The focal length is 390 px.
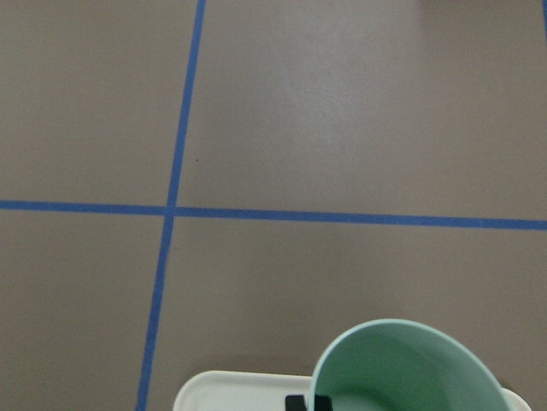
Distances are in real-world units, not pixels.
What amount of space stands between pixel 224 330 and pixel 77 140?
0.261 metres

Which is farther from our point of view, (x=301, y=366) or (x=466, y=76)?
(x=466, y=76)

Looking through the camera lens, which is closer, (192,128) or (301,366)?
(301,366)

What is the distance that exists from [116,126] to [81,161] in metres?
0.053

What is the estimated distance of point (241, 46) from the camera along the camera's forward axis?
1.494ft

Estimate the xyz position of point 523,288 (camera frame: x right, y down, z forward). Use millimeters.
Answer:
(237, 80, 373)

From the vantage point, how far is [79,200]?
1.361 feet

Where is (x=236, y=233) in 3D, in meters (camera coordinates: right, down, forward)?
(-0.038, 0.030, 0.399)

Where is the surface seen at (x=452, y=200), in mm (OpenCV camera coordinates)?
(180, -3, 398)

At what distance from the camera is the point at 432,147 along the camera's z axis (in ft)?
1.355

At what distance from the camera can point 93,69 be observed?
1.498ft

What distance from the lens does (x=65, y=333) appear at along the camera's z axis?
0.380 meters

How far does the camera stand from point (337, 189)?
0.406m

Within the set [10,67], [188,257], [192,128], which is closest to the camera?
[188,257]

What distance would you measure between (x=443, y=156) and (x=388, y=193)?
0.071 metres

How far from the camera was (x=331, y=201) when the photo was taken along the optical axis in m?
0.403

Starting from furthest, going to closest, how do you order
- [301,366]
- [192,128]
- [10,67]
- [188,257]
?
[10,67] > [192,128] > [188,257] > [301,366]

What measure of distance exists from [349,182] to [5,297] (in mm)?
365

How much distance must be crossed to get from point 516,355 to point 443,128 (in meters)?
0.231

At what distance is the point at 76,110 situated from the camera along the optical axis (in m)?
0.443

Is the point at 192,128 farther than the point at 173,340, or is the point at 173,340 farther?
the point at 192,128

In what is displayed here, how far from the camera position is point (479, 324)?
14.42 inches

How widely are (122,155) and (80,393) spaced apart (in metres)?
0.237
